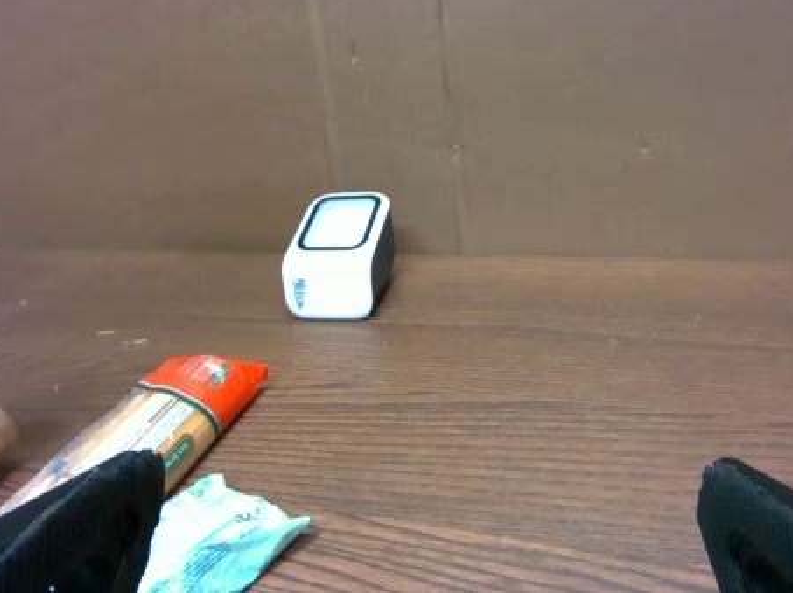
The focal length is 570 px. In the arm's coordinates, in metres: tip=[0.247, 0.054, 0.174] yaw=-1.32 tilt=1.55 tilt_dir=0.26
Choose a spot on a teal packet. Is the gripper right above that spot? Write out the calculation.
Teal packet: pixel (223, 530)
Spot straight below the gripper: below the image
Gap right in the image ≈ -0.125 m
Gap up in the image ≈ 0.134 m
Image right, in the arm's axes = (cos(yaw), sin(yaw)) = (cos(-1.32), sin(-1.32)) = (0.248, -0.969)
Image up, in the arm's axes = (-sin(yaw), cos(yaw)) = (0.969, 0.248)
Move = gap right · image right + gap up · image up = -0.125 · (0.248, -0.969) + 0.134 · (0.969, 0.248) = (0.099, 0.154) m
New position = tip + move = (0.247, 0.054) + (0.099, 0.154) = (0.346, 0.208) m
Length of the move = √(0.099² + 0.154²) = 0.183 m
Lined up (within 0.02 m)? 0.183 ≥ 0.02, so no
